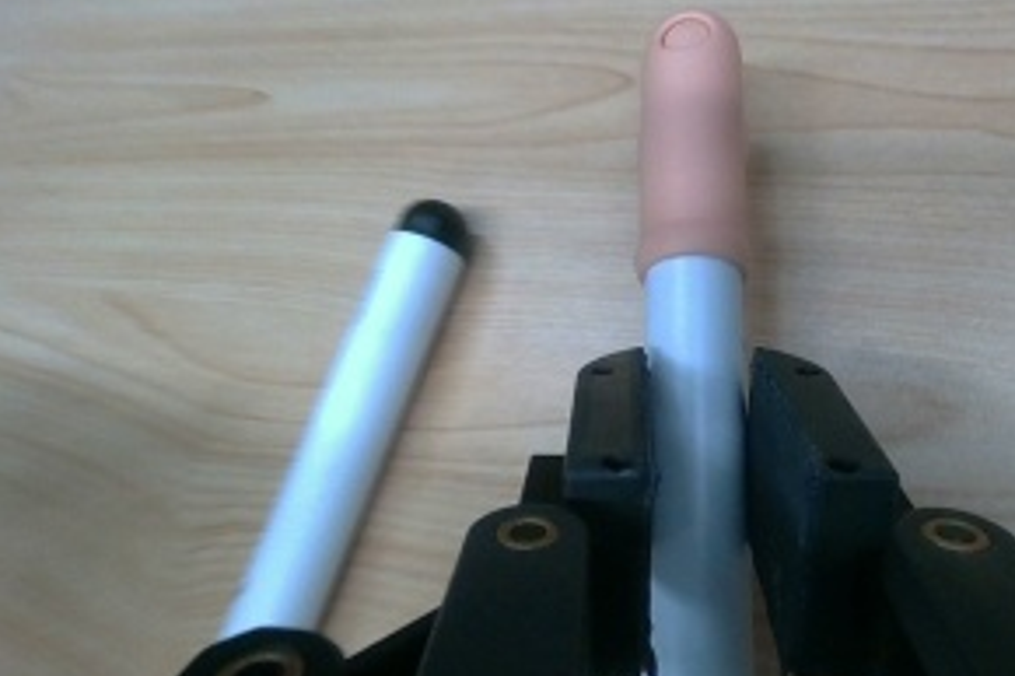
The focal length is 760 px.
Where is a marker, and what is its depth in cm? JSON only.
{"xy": [379, 366], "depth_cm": 13.9}
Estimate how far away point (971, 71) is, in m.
0.14
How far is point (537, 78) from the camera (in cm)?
16.5
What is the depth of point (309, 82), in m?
0.19
